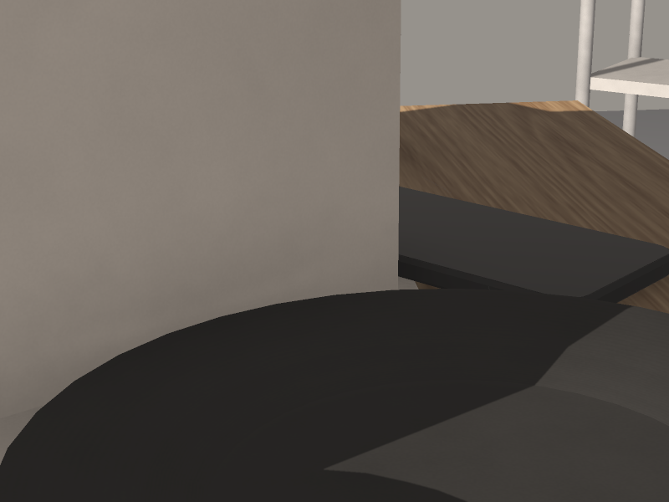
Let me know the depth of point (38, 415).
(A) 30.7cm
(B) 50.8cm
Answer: A
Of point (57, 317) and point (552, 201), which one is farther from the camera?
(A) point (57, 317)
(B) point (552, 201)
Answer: B
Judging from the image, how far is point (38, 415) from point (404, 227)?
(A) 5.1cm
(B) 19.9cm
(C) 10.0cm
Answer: B
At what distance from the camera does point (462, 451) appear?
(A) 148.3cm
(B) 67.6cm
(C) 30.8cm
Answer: C
